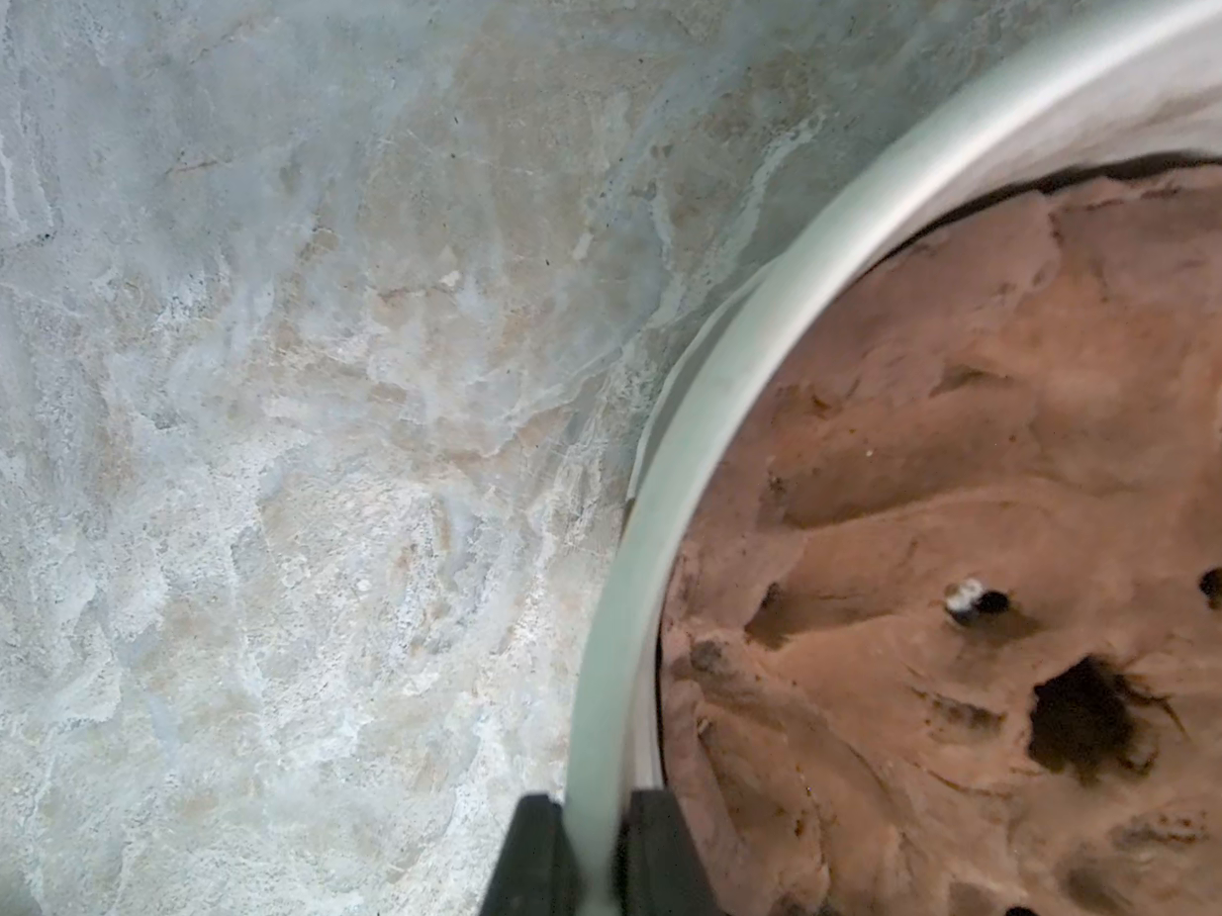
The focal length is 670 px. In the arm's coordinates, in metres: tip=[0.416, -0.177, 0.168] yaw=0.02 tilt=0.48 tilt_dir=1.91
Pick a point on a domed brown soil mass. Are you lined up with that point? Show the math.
Domed brown soil mass: at (1186, 406)
Where the gripper would land: (600, 821)
Gap right in the picture ≈ 0.090 m
Gap up in the picture ≈ 0.055 m
Picture right, in the arm's axes = (cos(yaw), sin(yaw)) = (cos(0.02), sin(0.02)) = (1.000, 0.020)
Picture up, in the arm's axes = (-sin(yaw), cos(yaw)) = (-0.020, 1.000)
Move = gap right * picture right + gap up * picture up = 0.090 * (1.000, 0.020) + 0.055 * (-0.020, 1.000) = (0.089, 0.057) m
Target = tip + move = (0.416, -0.177) + (0.089, 0.057) = (0.505, -0.120) m
Distance to move = sqrt(0.089^2 + 0.057^2) = 0.106 m
Lined up (within 0.02 m)? 0.106 >= 0.02, so no
